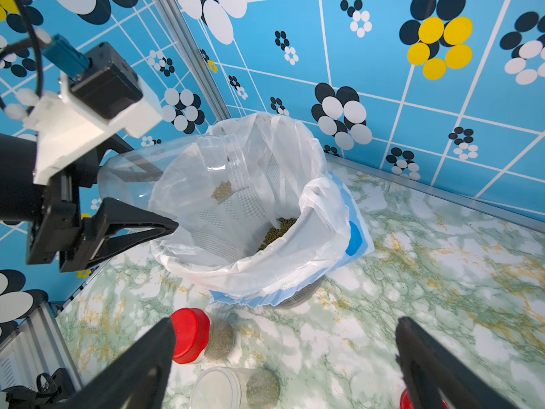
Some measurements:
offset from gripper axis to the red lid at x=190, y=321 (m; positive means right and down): [-0.14, 0.22]
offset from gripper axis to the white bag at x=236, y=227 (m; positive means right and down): [-0.09, 0.16]
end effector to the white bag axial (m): 0.32
